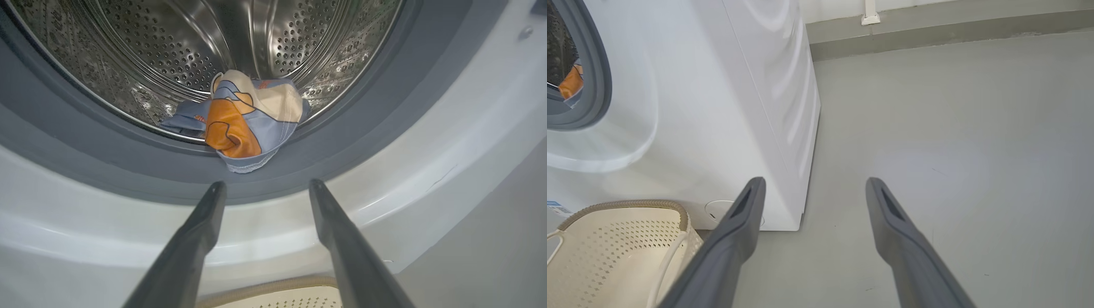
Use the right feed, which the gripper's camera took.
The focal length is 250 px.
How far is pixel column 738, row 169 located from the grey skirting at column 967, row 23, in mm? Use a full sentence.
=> From pixel column 738, row 169 to the grey skirting at column 967, row 23 it is 820 mm.
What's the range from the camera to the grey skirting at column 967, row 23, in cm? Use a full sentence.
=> From the viewpoint of this photo, the grey skirting at column 967, row 23 is 75.6 cm away.
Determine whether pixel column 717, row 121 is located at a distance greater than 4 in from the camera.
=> yep
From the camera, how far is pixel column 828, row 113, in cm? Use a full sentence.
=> The camera sees pixel column 828, row 113 at a depth of 67.5 cm.
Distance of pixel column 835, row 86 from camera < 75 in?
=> yep
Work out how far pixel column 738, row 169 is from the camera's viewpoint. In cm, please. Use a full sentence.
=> In this image, the depth of pixel column 738, row 169 is roughly 31.9 cm.
